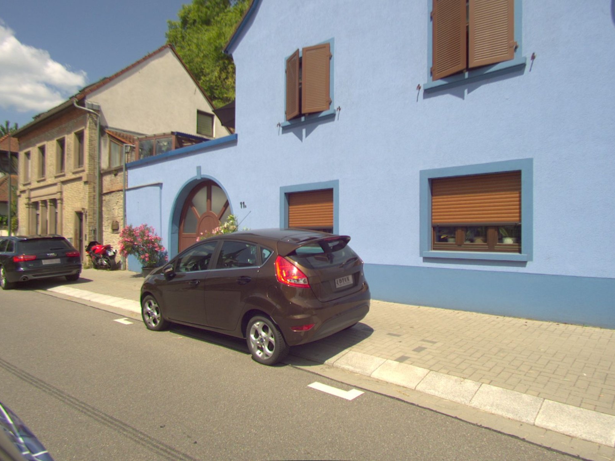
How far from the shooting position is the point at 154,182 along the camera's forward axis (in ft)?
43.9

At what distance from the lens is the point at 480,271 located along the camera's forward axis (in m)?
6.14

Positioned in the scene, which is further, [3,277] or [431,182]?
[3,277]

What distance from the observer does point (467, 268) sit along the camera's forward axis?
6.28m

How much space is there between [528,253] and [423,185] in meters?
2.03

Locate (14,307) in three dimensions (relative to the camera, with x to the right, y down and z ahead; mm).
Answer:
(-5988, 1542, 7954)

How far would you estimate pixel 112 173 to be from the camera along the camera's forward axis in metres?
15.9

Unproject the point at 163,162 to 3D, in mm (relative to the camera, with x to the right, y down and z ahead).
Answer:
(-4830, -2234, 13010)

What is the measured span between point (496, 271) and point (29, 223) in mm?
23443

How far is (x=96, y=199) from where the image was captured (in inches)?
646

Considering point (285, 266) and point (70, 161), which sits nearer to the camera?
point (285, 266)

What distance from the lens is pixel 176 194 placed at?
12449 millimetres

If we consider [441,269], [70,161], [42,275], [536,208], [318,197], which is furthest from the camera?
[70,161]

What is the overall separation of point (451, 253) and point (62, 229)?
1807 centimetres

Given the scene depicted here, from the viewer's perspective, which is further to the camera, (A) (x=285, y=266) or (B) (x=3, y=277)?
(B) (x=3, y=277)

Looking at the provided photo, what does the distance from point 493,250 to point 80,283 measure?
37.0 ft

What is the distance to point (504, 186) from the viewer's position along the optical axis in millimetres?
6055

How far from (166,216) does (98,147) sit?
6.26m

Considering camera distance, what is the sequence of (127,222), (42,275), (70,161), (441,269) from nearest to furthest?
(441,269) < (42,275) < (127,222) < (70,161)

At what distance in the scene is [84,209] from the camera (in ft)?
53.5

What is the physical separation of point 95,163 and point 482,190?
15784 millimetres

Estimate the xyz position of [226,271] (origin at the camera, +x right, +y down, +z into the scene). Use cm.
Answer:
(-100, 49, 478)

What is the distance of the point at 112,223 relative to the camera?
51.4ft
